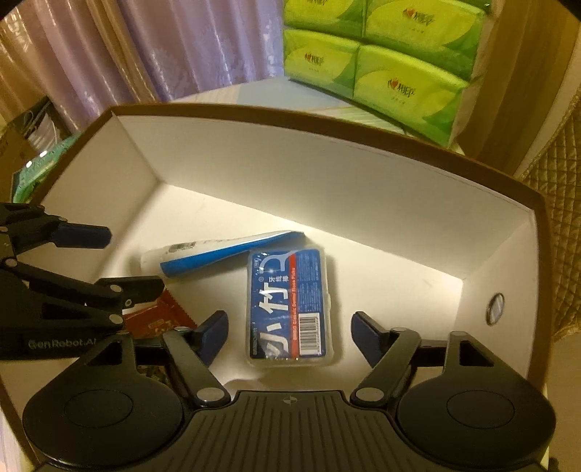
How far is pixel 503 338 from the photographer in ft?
0.33

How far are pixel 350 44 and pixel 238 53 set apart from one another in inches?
39.46

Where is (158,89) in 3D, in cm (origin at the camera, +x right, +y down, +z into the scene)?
(-60.9, -76.1, 99.1)

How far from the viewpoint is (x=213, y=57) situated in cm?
95.8

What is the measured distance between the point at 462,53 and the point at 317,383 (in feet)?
1.02

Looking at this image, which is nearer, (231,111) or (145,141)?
(231,111)

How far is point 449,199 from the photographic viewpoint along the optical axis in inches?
5.13

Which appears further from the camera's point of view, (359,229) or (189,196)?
(189,196)

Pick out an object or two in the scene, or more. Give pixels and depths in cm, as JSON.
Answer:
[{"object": "blue floss-pick case", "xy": [291, 309], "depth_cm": 17.2}, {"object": "white-and-blue tube", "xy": [222, 255], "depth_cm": 19.6}]

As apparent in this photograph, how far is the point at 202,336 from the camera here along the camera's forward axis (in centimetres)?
10.4

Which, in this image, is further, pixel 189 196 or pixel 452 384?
pixel 189 196

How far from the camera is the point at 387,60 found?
0.22 m

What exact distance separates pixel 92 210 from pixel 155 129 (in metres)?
0.10

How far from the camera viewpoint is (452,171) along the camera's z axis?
0.12 metres

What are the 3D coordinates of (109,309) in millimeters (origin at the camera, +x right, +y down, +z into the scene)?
(-93, 29, 116)

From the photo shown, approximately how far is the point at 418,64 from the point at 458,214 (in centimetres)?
18.5

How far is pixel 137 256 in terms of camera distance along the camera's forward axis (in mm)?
244

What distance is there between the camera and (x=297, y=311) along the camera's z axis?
0.562ft
